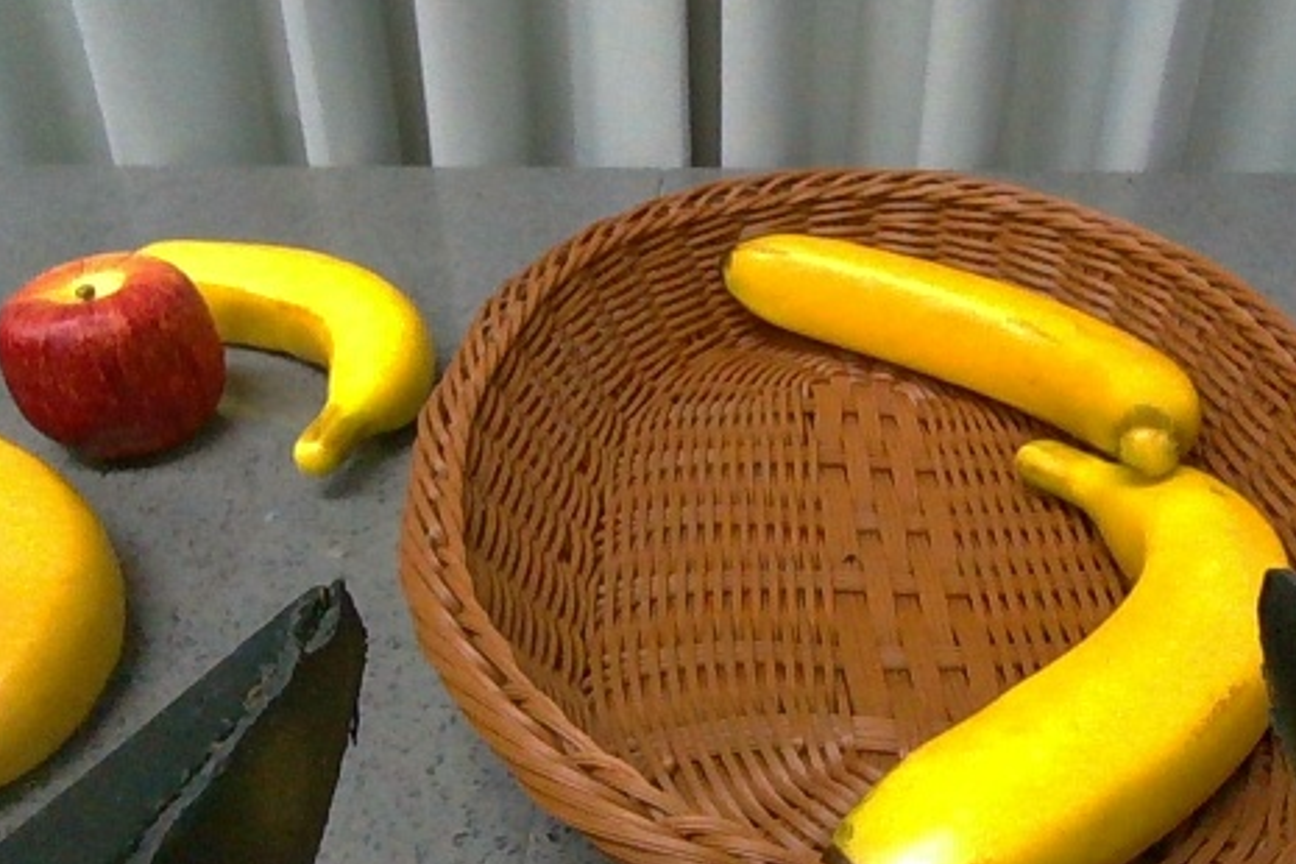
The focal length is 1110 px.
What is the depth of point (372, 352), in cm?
39.9
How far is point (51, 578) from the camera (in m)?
0.299
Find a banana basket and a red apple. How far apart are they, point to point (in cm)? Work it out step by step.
Banana basket: pixel (720, 558), depth: about 33.0 cm
Red apple: pixel (112, 363), depth: about 36.7 cm
Gap in the image plane: about 20.9 cm
Depth gap = 36.7 - 33.0 = 3.7 cm
Total distance = sqrt(gap in the image plane^2 + depth gap^2) = sqrt(20.9^2 + 3.7^2) = 21.2 cm
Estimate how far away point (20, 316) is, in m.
0.370
